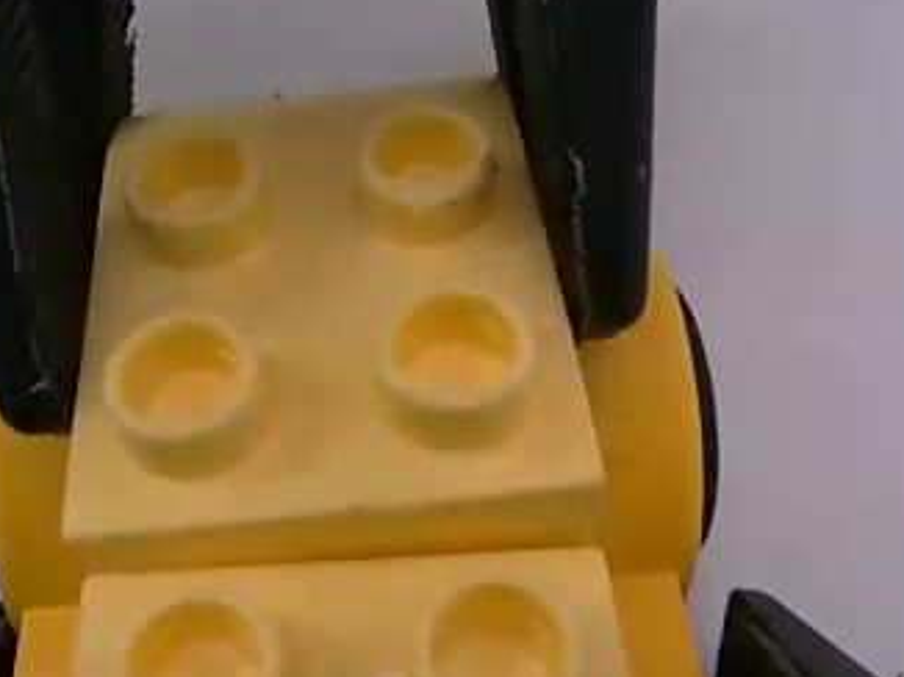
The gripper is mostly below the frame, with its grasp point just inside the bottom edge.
What distance is the studded block at pixel (328, 317) from the robot's fingertips? Tell me briefly.
Answer: 41 millimeters in a straight line.
